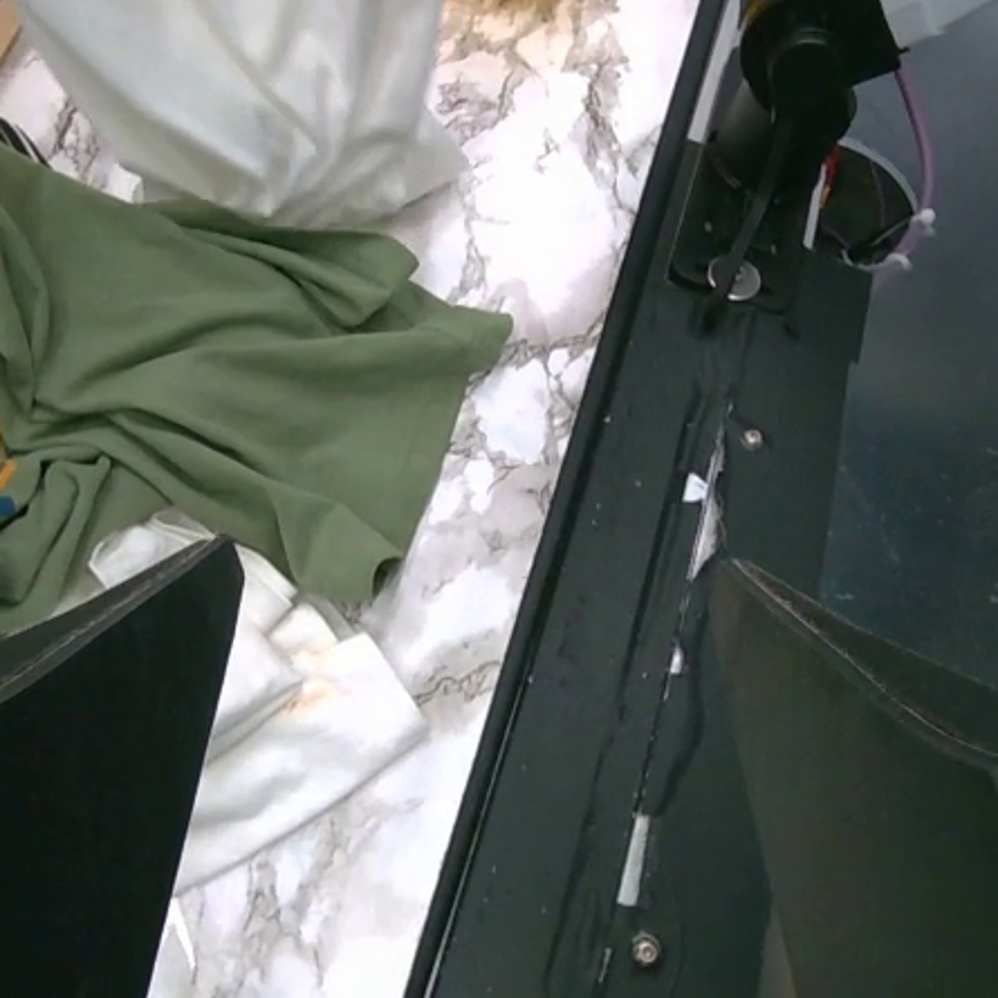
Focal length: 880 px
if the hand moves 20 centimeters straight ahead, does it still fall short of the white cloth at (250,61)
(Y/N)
Y

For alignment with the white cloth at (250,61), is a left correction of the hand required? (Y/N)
Y

